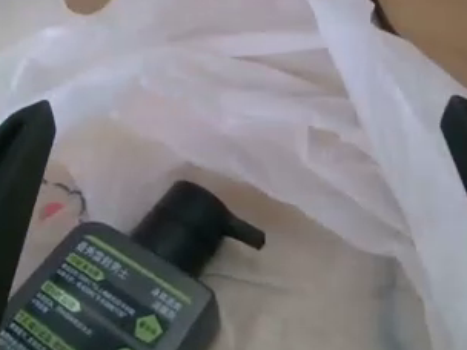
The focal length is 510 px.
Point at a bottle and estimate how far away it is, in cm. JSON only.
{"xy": [112, 318], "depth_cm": 16.5}
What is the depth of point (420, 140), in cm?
15.2
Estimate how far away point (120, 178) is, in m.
0.203
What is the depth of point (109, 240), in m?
0.186
